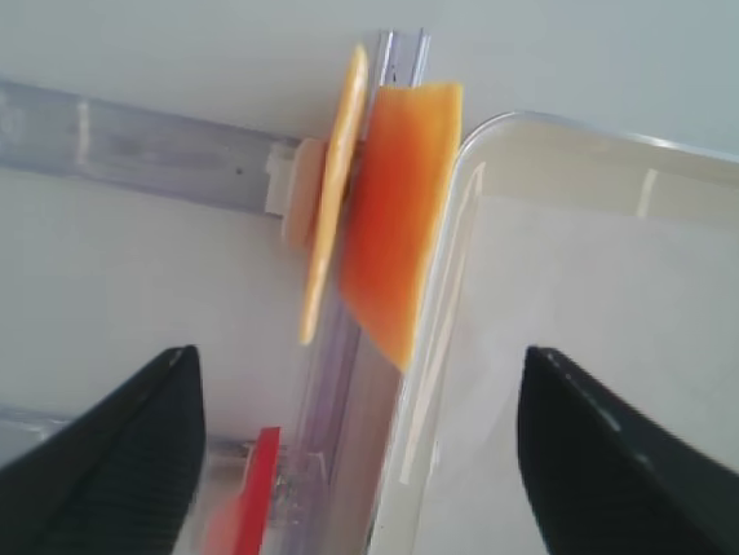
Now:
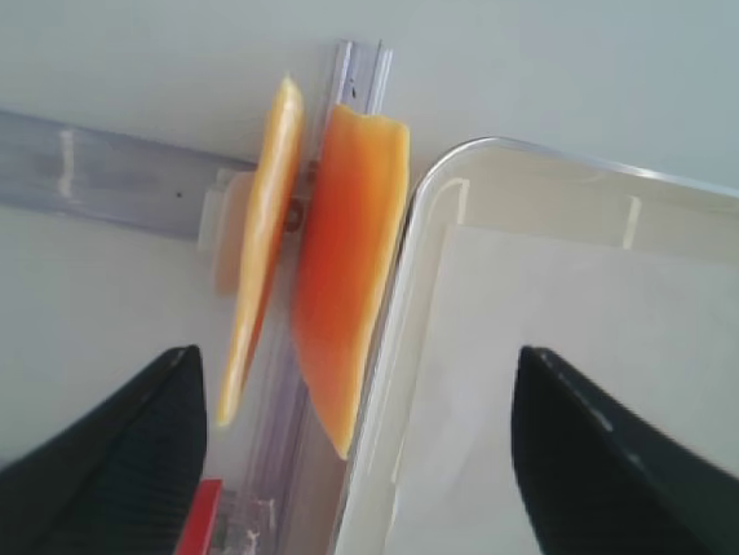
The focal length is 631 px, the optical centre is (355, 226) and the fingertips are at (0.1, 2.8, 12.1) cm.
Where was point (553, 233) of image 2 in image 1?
[576, 201]
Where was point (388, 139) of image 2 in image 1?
[441, 99]
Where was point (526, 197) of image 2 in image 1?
[551, 167]
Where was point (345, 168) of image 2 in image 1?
[395, 137]
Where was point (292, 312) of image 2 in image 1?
[342, 276]
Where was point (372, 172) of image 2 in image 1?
[427, 128]
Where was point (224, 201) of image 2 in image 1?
[291, 164]
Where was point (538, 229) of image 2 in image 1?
[561, 198]
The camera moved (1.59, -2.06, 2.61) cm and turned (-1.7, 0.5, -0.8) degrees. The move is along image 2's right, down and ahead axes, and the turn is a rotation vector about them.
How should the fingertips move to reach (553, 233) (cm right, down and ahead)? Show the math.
Same point in image 1: (576, 201)
Lens distortion: small
With the camera's turn undone = (576, 201) rotated by (1.7, -0.5, 0.8) degrees = (571, 185)
Shift in y = 185 − 233 = -48 px
Pixels from centre = 185 − 226 = -41 px
Depth = (focal length × move down − pixels from centre × move ahead) / shift = (631 × (-2.06) − (-41) × 2.61) / (-48) = (-1299.86 − (-107.01)) / (-48) = -1192.85 / (-48) = 24.9 cm
Right of the camera = (x − centre x) × depth / focal length = (553 − 355) × 24.9 / 631 = 7.8 cm
Down from the camera = (y − centre y) × depth / focal length = (233 − 226) × 24.9 / 631 = 0.3 cm
From the fingertips = (right, down, depth) − fingertips = (7.8, 0.3, 24.9) − (0.1, 2.8, 12.1) = (7.7, -2.5, 12.8) cm
Would the fingertips close on that exact spot? no
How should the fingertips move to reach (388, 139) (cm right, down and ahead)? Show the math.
Same point in image 1: (441, 99)
Lens distortion: small
With the camera's turn undone = (441, 99) rotated by (1.7, -0.5, 0.8) degrees = (438, 81)
Shift in y = 81 − 139 = -58 px
Pixels from centre = 81 − 226 = -145 px
Depth = (focal length × move down − pixels from centre × move ahead) / shift = (631 × (-2.06) − (-145) × 2.61) / (-58) = (-1299.86 − (-378.45)) / (-58) = -921.41 / (-58) = 15.9 cm
Right of the camera = (x − centre x) × depth / focal length = (388 − 355) × 15.9 / 631 = 0.8 cm
Down from the camera = (y − centre y) × depth / focal length = (139 − 226) × 15.9 / 631 = -2.2 cm
From the fingertips = (right, down, depth) − fingertips = (0.8, -2.2, 15.9) − (0.1, 2.8, 12.1) = (0.7, -5.0, 3.8) cm
Would the fingertips close on that exact spot? no
